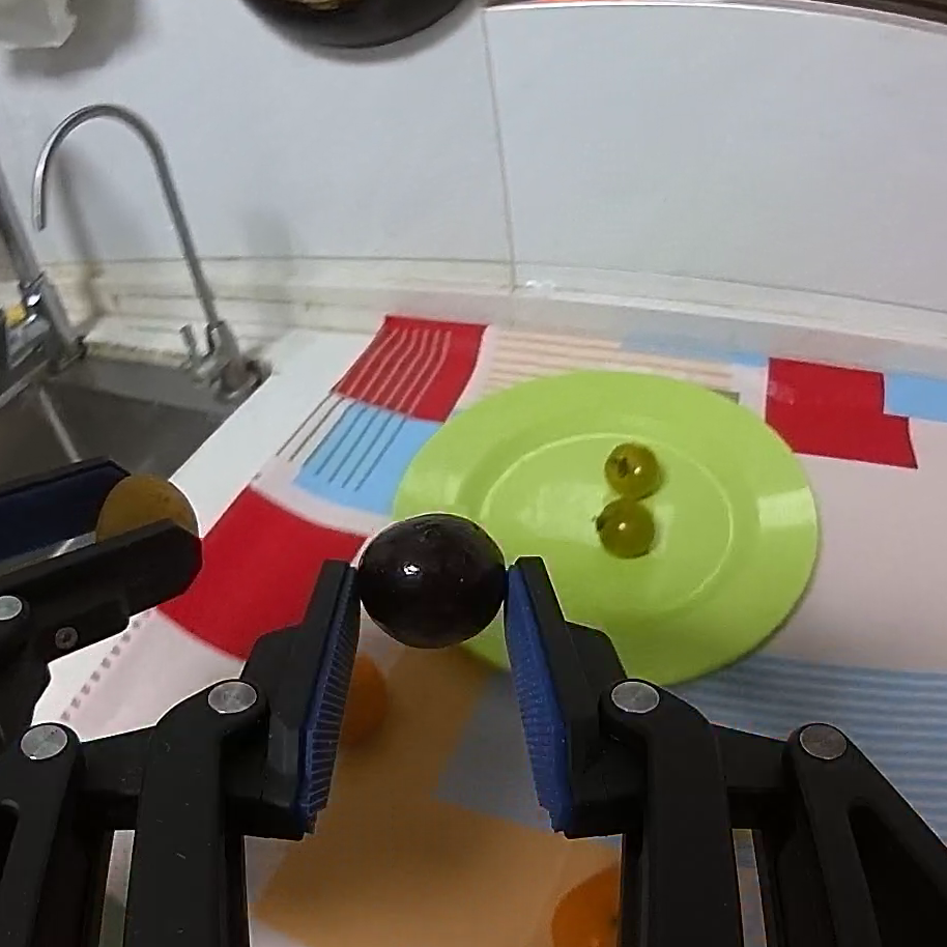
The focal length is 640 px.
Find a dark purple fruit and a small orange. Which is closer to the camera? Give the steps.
Dark purple fruit: at (430, 578), depth ≈ 11.1 cm
Small orange: at (585, 915), depth ≈ 14.7 cm
Compare the depths: 11.1 < 14.7
Closer to the camera: dark purple fruit
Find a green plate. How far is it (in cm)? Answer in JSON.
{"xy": [516, 461], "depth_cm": 36.0}
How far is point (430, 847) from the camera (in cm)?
19.9
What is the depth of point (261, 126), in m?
0.463
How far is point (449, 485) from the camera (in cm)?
34.1
